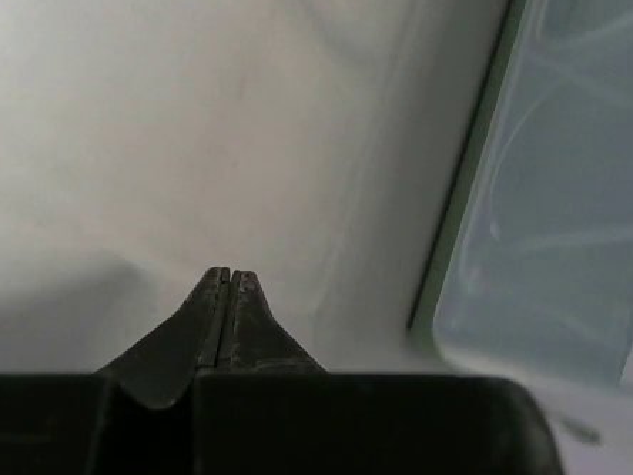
Input: how far between the surface at <294, 180> and the surface at <312, 183>
Output: 0.014 meters
Input: How much further from the camera does the surface at <312, 183> appear to be than the surface at <243, 364>?
Output: 0.151 meters
Input: How far is the surface at <243, 364> from the surface at <23, 90>?
Output: 0.085 meters
Input: Tell me the distance from the viewpoint to the surface at <384, 240>.
Output: 0.306 meters
Input: Could you estimate how far the surface at <23, 90> is from the camera?
Output: 0.120 meters
Input: Now find how far the surface at <215, 313> is from the surface at <124, 250>.
Output: 0.059 meters
Input: How much distance separates the camera from the surface at <124, 250>?
Output: 0.155 meters
